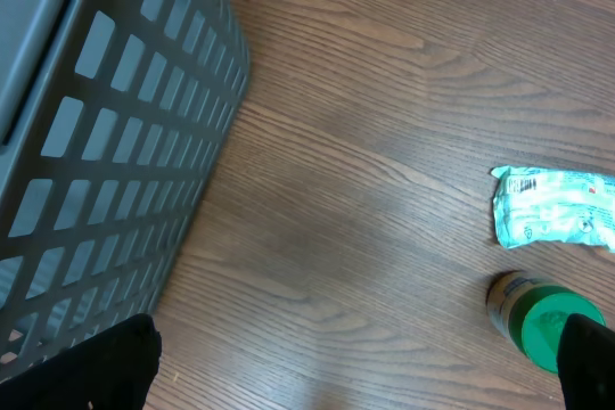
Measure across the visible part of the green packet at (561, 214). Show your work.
True size ~ 6.6 cm
Edge pixels: (560, 241), (564, 170)
Size in pixels = sqrt((564 - 560)**2 + (241 - 170)**2) = 71 px
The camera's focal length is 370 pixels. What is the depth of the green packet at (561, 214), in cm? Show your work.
Depth = focal length * true size / size in pixels = 370 * 6.6 / 71 = 34.4 cm
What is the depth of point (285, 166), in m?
0.38
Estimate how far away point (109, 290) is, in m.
0.25
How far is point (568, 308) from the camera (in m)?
0.29
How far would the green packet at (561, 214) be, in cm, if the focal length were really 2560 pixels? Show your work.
Depth = focal length * true size / size in pixels = 2560 * 6.6 / 71 = 238.0 cm
